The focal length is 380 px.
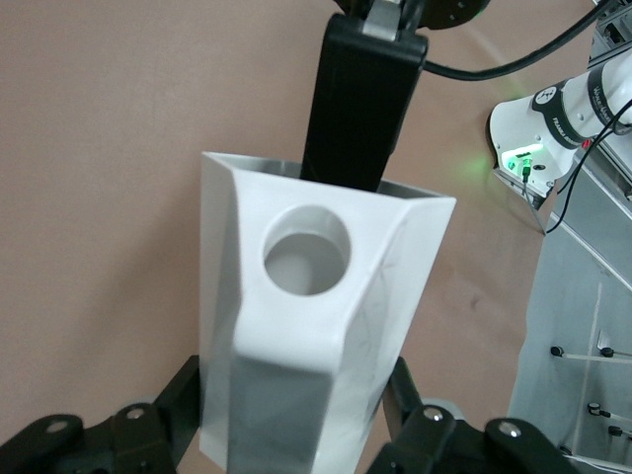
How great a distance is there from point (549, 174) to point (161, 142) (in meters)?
0.73

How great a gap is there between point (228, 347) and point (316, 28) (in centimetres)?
62.1

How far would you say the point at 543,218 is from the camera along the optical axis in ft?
2.75

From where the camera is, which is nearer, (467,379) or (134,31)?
(134,31)

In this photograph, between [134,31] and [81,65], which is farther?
[134,31]

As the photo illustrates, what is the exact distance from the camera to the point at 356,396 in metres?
0.13

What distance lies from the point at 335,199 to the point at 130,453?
0.258 feet

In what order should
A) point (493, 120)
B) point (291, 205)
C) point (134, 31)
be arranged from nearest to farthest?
point (291, 205)
point (134, 31)
point (493, 120)

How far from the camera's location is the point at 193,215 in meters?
0.49

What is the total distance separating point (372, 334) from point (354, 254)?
0.04m

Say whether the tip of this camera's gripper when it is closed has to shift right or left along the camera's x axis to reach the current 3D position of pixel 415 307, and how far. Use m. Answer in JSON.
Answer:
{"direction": "right", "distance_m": 0.046}

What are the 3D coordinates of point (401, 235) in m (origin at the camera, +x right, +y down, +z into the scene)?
(0.023, -0.002, 0.106)

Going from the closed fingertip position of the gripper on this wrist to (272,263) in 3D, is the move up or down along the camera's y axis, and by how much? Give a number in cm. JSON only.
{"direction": "up", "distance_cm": 5.6}

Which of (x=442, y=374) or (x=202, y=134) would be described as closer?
(x=202, y=134)

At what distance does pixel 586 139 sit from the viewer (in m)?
0.66

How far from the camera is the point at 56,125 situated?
42.7 cm

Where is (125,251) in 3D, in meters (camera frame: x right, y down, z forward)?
(-0.226, 0.012, 0.445)

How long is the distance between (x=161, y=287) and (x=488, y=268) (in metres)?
0.59

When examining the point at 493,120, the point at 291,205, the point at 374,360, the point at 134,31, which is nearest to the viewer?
the point at 291,205

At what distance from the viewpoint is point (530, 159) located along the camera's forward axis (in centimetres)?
74.7

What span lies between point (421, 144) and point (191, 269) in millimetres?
455

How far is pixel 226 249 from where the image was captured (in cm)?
10.7

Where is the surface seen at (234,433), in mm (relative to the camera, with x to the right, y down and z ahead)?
(-24, 54, 107)

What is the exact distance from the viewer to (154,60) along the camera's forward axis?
1.591ft

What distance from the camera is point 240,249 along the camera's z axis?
0.315ft

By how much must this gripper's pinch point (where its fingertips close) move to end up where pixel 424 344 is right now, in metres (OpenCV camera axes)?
(0.187, 0.111, 0.477)

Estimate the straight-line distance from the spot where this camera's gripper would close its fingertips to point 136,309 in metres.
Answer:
0.34
